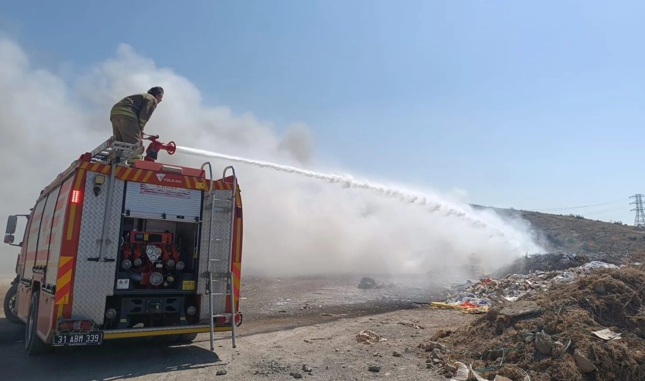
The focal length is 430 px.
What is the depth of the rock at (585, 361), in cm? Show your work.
Edges: (574, 350), (594, 371)
Physical size ≈ 33.9 cm
Apparent size = √((594 - 574)² + (371 - 350)²) = 29 px
Distance from the camera = focal length · physical size / apparent size = 430 · 33.9 / 29 = 502.7 cm
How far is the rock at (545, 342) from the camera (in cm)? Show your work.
Edges: (544, 332), (544, 354)
Physical size ≈ 28.7 cm
Apparent size = 354 - 332 = 22 px
Distance from the camera = focal length · physical size / apparent size = 430 · 28.7 / 22 = 561.0 cm
